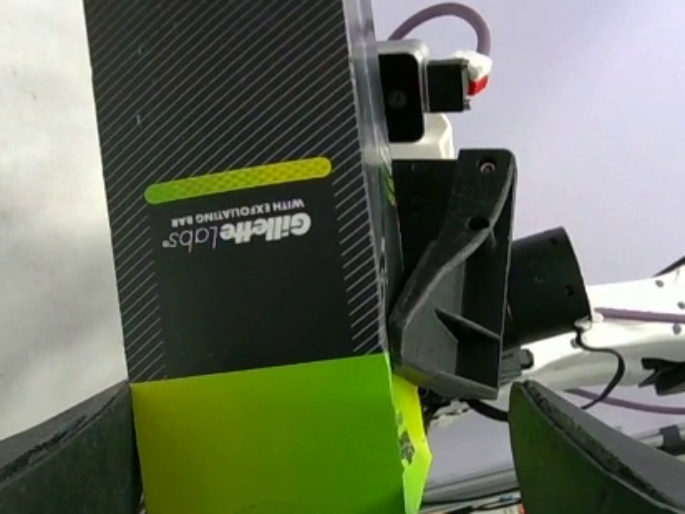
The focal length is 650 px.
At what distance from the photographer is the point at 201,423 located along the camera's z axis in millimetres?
130

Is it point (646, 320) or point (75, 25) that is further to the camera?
point (75, 25)

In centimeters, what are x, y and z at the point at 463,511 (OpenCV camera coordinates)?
(16.9, 35.5, 87.8)

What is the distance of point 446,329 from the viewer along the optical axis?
23.2 centimetres

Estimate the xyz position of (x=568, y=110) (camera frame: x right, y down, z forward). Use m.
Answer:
(0.275, -0.178, 0.803)

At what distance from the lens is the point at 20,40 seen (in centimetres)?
41.6

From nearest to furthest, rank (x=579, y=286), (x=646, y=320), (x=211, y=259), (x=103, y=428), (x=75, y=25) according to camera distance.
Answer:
1. (x=103, y=428)
2. (x=211, y=259)
3. (x=579, y=286)
4. (x=646, y=320)
5. (x=75, y=25)

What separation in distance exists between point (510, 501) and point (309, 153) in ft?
2.72

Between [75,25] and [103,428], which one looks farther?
[75,25]

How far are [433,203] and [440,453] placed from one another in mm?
678

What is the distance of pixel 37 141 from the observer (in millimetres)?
397

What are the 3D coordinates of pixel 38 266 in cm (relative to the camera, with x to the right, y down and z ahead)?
(-16.6, 0.5, 36.0)

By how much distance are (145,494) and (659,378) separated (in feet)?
1.52

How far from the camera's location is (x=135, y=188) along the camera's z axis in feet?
0.46

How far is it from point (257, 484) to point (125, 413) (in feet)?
0.10

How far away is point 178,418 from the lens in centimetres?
13.1

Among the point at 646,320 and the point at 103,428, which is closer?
the point at 103,428

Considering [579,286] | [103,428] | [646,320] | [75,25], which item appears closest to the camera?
[103,428]

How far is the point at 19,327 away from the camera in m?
0.33

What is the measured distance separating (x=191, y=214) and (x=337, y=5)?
5.2 cm

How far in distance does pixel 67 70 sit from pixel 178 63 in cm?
35.9

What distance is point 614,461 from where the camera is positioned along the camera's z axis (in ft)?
0.30

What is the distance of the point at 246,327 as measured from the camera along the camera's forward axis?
0.13m
